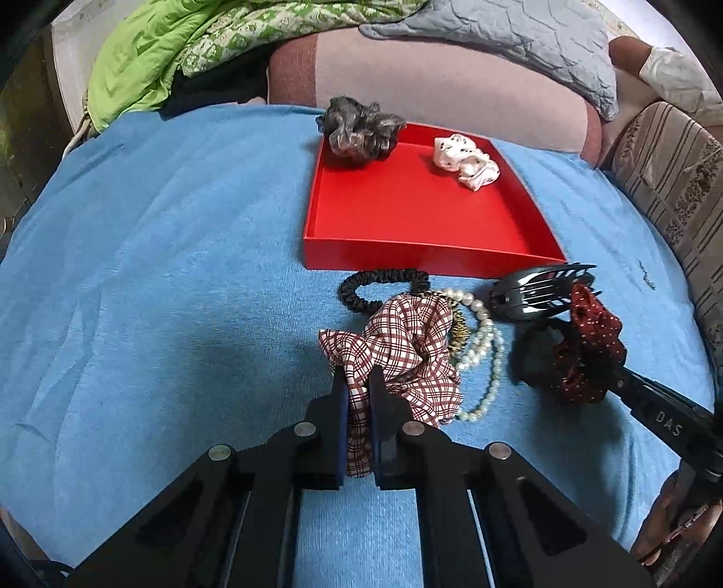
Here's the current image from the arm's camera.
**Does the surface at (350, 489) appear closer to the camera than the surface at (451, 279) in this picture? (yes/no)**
Yes

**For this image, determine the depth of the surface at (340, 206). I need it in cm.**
25.5

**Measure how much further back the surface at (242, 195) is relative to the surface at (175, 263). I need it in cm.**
5.3

